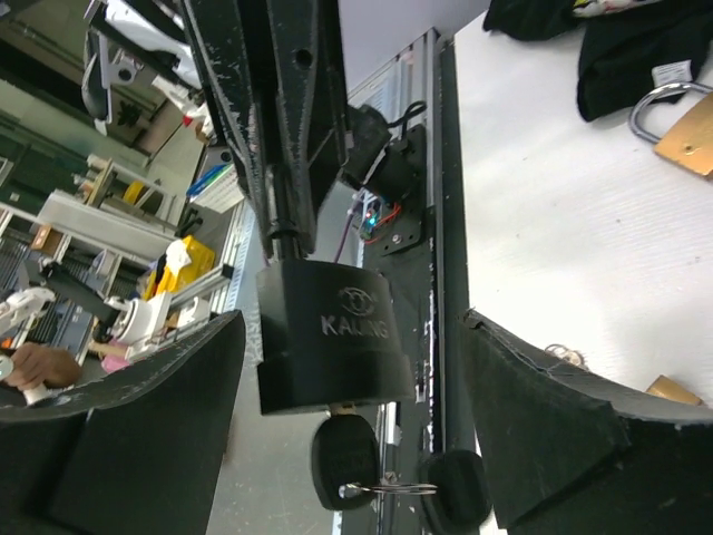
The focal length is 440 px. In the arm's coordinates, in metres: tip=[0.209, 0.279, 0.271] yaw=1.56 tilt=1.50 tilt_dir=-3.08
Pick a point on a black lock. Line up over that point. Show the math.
Black lock: at (330, 334)
Where the gripper would land: (351, 318)
Error right in the image ≈ 0.002 m
Error up in the image ≈ -0.011 m
Image right, in the arm's axes = (cos(yaw), sin(yaw)) = (cos(1.56), sin(1.56)) = (0.011, 1.000)
Image up, in the arm's axes = (-sin(yaw), cos(yaw)) = (-1.000, 0.011)
Move = error right × image right + error up × image up = 0.002 × (0.011, 1.000) + (-0.011) × (-1.000, 0.011) = (0.011, 0.002) m
New position = tip + move = (0.209, 0.279) + (0.011, 0.002) = (0.220, 0.281) m
Distance to move = √(0.011² + 0.002²) = 0.011 m
Lined up before moving (within 0.02 m)? 0.011 < 0.02, so yes
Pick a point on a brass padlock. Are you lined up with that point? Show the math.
Brass padlock: at (686, 144)
Where the gripper would land: (351, 318)
Error right in the image ≈ 0.122 m
Error up in the image ≈ 0.194 m
Image right, in the arm's axes = (cos(yaw), sin(yaw)) = (cos(1.56), sin(1.56)) = (0.011, 1.000)
Image up, in the arm's axes = (-sin(yaw), cos(yaw)) = (-1.000, 0.011)
Move = error right × image right + error up × image up = 0.122 × (0.011, 1.000) + 0.194 × (-1.000, 0.011) = (-0.193, 0.124) m
New position = tip + move = (0.209, 0.279) + (-0.193, 0.124) = (0.016, 0.403) m
Distance to move = √((-0.193)² + 0.124²) = 0.229 m
Lined up (within 0.02 m)? 0.229 ≥ 0.02, so no
